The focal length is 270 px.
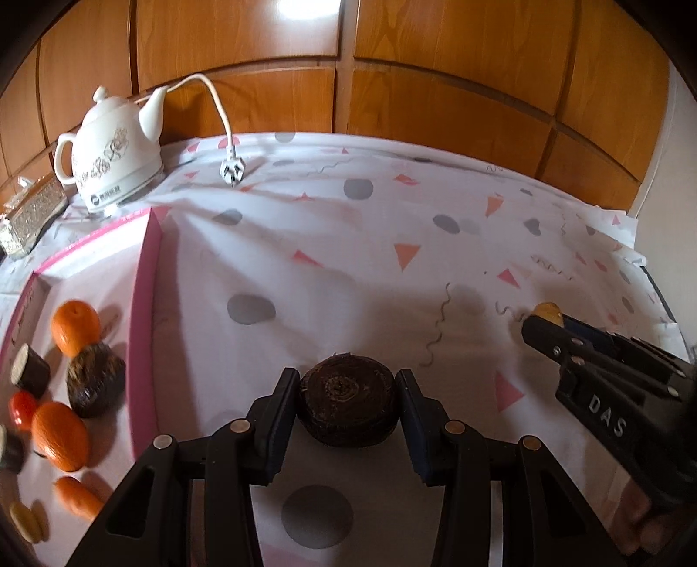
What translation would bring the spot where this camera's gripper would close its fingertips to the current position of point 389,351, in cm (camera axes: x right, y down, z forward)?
(2.5, -0.7, 2.1)

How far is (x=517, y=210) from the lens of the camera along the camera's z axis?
0.272 meters

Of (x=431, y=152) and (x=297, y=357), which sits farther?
(x=431, y=152)

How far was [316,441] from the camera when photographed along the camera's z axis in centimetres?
11.3

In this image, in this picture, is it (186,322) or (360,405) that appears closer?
(360,405)

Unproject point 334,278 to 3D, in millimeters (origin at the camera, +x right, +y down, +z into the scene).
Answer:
(-8, -18, 187)

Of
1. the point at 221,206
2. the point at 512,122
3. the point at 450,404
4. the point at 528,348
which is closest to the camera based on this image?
the point at 450,404

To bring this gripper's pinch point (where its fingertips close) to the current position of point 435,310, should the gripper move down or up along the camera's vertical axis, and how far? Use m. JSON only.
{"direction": "up", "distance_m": 0.030}

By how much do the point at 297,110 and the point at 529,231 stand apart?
37.9cm

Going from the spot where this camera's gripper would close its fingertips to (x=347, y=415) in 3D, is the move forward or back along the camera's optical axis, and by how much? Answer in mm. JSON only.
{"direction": "back", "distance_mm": 34}

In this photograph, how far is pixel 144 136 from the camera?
23.5cm

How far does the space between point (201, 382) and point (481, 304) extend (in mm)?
198

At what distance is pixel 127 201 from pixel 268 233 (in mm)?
264

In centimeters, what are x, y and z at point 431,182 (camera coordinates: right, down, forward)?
(11.4, -16.2, 31.8)

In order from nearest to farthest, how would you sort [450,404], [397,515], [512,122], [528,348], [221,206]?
[397,515], [450,404], [528,348], [221,206], [512,122]

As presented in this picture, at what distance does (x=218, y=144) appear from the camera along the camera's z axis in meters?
0.325

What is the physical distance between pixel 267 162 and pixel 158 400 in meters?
0.339

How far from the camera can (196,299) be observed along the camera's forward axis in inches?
6.30

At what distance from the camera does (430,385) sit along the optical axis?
14.0 centimetres

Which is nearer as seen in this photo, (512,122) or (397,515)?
(397,515)

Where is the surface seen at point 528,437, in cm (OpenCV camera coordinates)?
(5.8, 4.2, 6.3)

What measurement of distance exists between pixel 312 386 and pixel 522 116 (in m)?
0.513

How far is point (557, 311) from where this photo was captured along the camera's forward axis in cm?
13.2

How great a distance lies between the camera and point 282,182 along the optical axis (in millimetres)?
274

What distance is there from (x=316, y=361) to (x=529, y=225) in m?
0.315

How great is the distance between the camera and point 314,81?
297 millimetres

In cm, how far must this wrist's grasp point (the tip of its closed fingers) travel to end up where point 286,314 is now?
5.5
